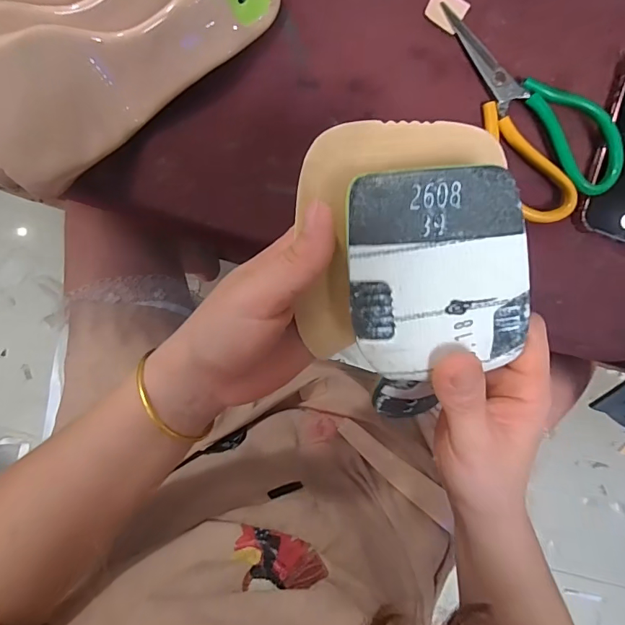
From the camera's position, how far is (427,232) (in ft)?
0.581

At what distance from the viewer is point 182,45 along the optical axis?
28.0 cm

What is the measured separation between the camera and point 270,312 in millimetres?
190

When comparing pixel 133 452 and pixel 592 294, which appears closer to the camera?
pixel 133 452

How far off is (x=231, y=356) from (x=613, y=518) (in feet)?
4.546

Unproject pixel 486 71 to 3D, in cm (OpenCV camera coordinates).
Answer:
(14.2, -19.8, 33.7)

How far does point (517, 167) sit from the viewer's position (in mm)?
353

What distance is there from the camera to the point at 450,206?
173mm

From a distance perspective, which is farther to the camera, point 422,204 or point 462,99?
point 462,99

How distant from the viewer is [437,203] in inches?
6.77

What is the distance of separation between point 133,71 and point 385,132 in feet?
0.634

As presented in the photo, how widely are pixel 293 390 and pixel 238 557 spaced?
193 millimetres

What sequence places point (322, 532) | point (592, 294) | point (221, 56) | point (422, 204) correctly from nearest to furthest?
point (422, 204), point (221, 56), point (322, 532), point (592, 294)

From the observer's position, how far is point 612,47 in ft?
1.166

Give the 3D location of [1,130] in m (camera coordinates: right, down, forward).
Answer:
(-0.177, -0.104, 0.225)

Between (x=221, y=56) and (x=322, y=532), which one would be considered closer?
(x=221, y=56)

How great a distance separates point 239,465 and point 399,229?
273 mm

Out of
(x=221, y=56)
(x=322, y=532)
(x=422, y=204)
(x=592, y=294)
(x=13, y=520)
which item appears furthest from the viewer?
(x=592, y=294)

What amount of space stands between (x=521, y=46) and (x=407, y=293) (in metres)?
0.296

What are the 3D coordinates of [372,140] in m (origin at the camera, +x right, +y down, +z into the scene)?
(0.027, -0.078, 0.186)

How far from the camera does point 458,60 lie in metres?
0.336

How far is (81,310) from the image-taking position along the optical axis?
0.389m
